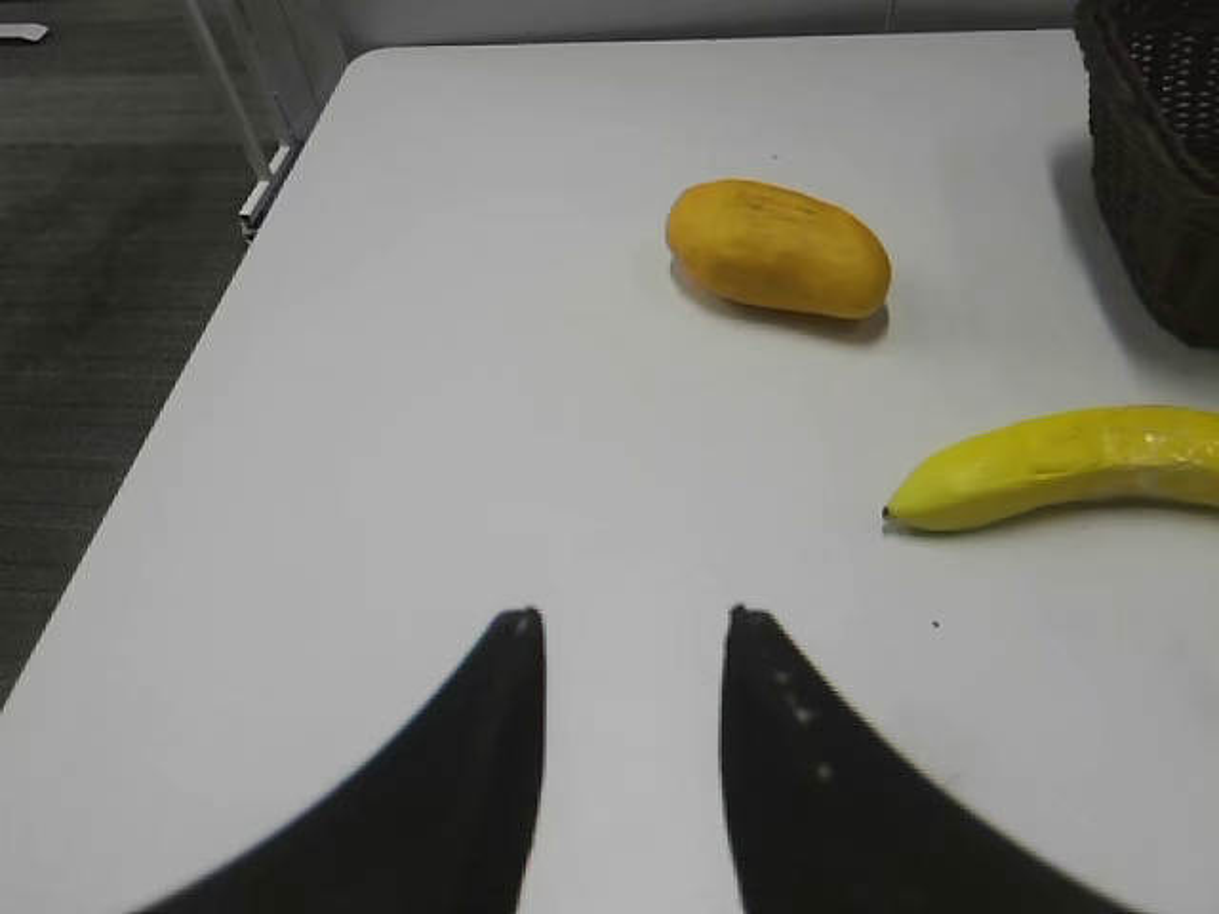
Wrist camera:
Which way, up or down in the image, would the black basket located at x=1157, y=155 have to slide to end up at the banana?
Down.
Would the orange-yellow mango be narrow enough for fingers opened to 10 centimeters?
Yes.
The banana stays put; if you carried the orange-yellow mango there, would you move it right or left across the image?
Right.
Does the black basket located at x=1157, y=155 need to be pushed right or left to be horizontally centred in the photo?
Left.
On screen, must the orange-yellow mango move down or up to reach the banana?
Down.
